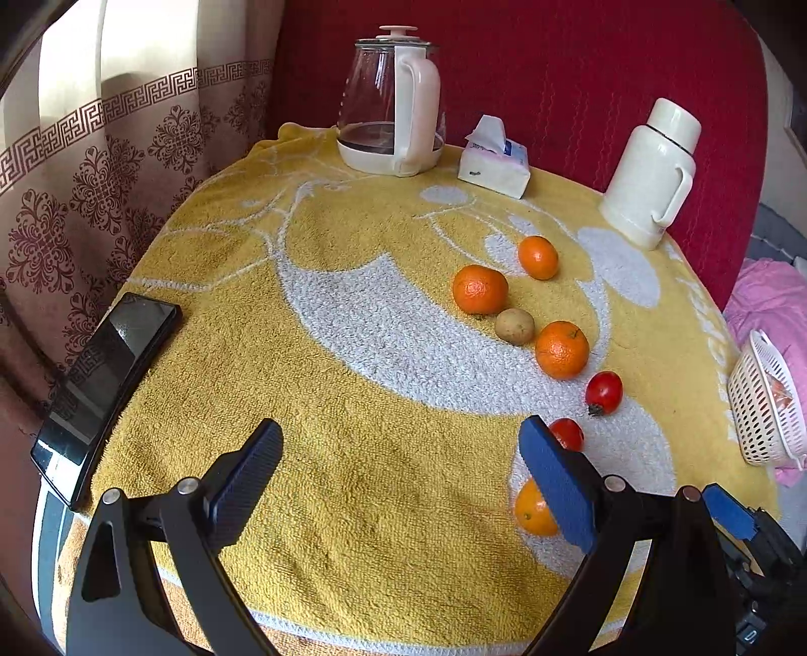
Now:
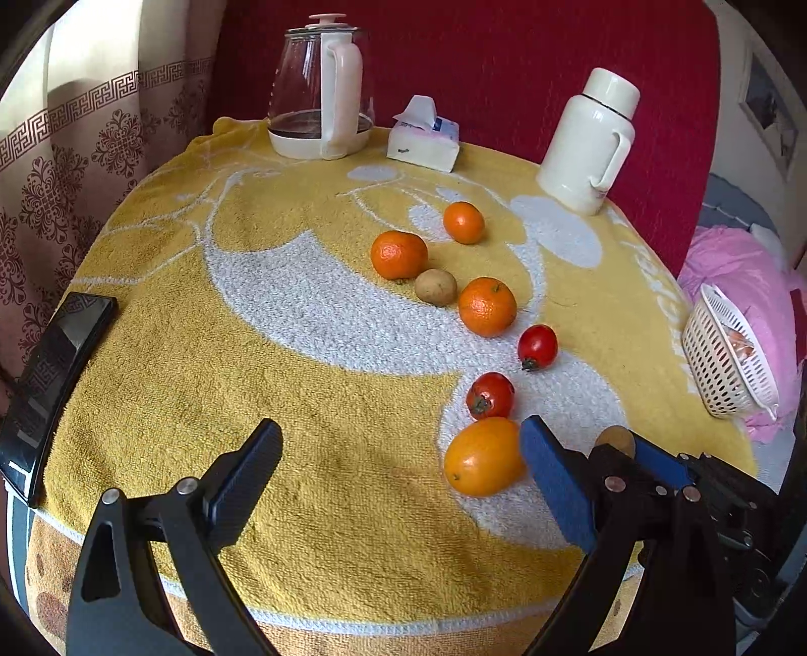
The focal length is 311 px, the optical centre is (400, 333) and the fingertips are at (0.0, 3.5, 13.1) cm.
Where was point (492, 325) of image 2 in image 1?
[567, 370]
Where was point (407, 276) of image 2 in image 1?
[487, 312]
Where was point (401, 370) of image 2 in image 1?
[480, 409]
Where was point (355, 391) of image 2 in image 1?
[436, 428]
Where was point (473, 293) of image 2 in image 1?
[552, 337]
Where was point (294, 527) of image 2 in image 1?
[369, 557]
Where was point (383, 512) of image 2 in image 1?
[456, 547]
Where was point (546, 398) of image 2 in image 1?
[606, 443]
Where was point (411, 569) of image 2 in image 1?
[473, 599]
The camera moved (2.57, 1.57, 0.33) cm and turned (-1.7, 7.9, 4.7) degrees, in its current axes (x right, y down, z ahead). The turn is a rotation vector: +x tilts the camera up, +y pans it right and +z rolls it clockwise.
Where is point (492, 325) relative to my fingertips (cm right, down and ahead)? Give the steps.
Match in image 1: (567, 370)
Lens distortion: too large to triangulate
Depth ≈ 19.1 cm
Right of the camera ≈ 5.8 cm
Down from the camera ≈ -0.5 cm
From the fingertips = (right, down, depth) - fingertips = (5.8, -0.5, 19.1) - (0.0, 3.5, 13.1) = (5.8, -4.0, 6.0) cm
Would the fingertips close on that exact spot? no
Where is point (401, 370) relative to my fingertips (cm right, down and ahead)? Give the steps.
Match in image 1: (480, 409)
Lens distortion: too large to triangulate
Depth ≈ 18.1 cm
Right of the camera = (x - centre x) · depth / focal length = (401 - 400) · 18.1 / 311 = 0.1 cm
Down from the camera = (y - centre y) · depth / focal length = (370 - 333) · 18.1 / 311 = 2.2 cm
From the fingertips = (right, down, depth) - fingertips = (0.1, 2.2, 18.1) - (0.0, 3.5, 13.1) = (0.1, -1.3, 5.0) cm
Would the fingertips close on that exact spot? no
